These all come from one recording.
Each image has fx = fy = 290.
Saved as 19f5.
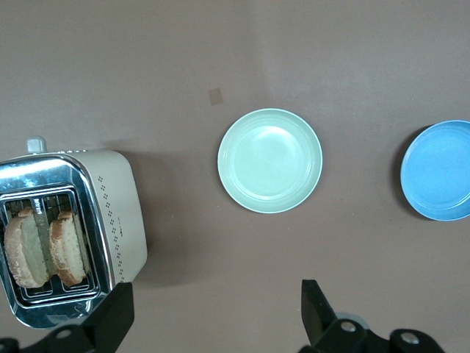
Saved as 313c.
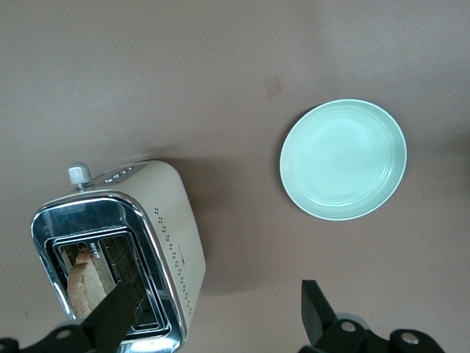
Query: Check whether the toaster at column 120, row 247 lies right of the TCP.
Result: Nope
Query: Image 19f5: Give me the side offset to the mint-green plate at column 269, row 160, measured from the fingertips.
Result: Right 7.3 centimeters
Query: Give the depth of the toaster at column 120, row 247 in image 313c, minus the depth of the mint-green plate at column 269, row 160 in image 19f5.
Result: -18.9 centimeters
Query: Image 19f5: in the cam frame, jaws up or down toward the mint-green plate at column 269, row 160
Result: Up
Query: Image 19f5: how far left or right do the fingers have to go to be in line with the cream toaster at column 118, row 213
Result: Left 17.9 centimeters
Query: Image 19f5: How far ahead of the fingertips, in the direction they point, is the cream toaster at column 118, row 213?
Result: 28.6 centimeters
